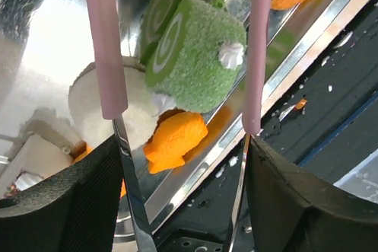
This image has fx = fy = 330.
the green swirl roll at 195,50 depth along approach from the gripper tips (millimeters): 36
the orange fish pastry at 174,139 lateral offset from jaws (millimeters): left: 7
